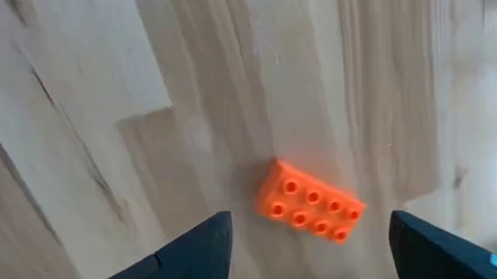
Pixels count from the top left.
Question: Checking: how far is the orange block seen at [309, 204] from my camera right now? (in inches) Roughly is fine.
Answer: 8 inches

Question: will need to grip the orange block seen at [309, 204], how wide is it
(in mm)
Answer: 33 millimeters

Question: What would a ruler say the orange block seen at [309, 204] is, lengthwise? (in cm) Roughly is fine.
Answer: 7 centimeters

